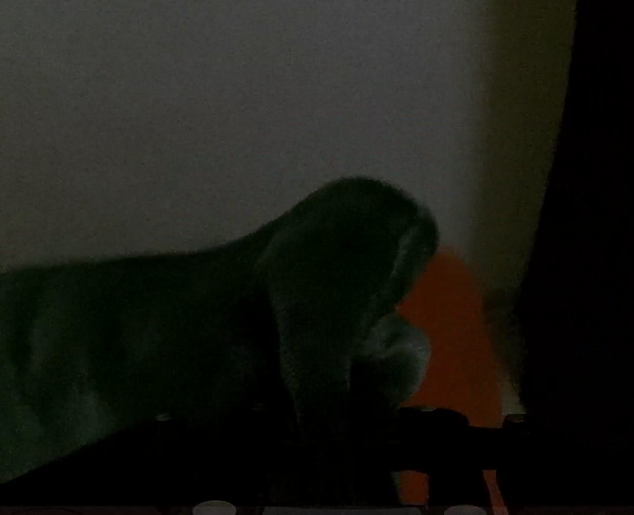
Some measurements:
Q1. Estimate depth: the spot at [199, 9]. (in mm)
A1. The depth is 457 millimetres.

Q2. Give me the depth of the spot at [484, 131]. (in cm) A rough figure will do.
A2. Roughly 60 centimetres.

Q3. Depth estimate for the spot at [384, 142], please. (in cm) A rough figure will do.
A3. Depth: 62 centimetres.

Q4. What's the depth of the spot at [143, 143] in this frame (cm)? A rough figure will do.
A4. 59 centimetres or so.

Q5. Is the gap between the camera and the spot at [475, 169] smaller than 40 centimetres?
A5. no

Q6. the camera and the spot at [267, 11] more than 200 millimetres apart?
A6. yes

